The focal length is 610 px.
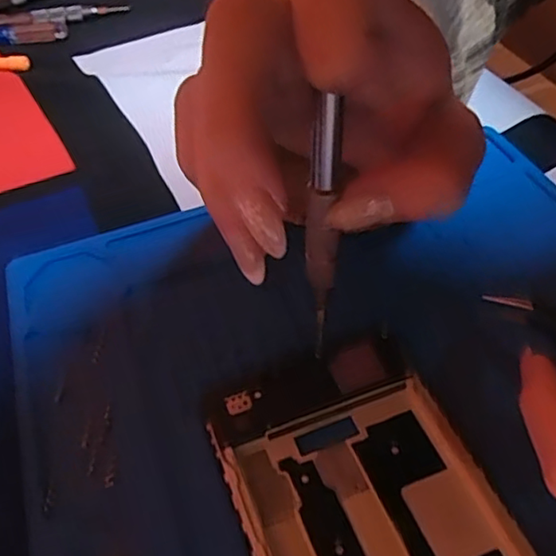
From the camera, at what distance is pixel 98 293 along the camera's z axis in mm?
237

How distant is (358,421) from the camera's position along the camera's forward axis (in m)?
0.20

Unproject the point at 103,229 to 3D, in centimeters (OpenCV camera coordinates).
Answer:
(-7.5, -2.1, 26.1)

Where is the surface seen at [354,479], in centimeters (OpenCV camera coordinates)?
(2.2, 6.0, 18.4)

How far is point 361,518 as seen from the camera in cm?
17.7

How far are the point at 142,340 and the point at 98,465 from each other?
0.05 m

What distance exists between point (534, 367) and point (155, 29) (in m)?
0.31

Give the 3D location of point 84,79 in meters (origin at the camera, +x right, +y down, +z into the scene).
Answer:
(-0.113, -0.116, 0.351)

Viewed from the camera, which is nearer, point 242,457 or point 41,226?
point 242,457

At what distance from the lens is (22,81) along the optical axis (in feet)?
1.13

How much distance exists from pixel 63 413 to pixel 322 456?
0.287 ft

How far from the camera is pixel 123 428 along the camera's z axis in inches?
7.83

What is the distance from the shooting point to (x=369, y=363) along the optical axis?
20.4cm

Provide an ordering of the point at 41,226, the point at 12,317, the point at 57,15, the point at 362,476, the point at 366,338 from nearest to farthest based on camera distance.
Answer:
the point at 362,476 < the point at 366,338 < the point at 12,317 < the point at 41,226 < the point at 57,15

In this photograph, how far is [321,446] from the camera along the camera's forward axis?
0.628ft

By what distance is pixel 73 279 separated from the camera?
0.802 ft

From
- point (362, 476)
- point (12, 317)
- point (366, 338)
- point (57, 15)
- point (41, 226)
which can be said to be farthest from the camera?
point (57, 15)

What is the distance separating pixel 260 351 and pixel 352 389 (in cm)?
3.5

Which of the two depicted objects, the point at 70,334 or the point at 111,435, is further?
the point at 70,334

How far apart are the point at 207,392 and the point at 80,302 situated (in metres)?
0.07

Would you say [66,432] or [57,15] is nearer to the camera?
[66,432]

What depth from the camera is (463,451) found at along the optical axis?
0.609 feet
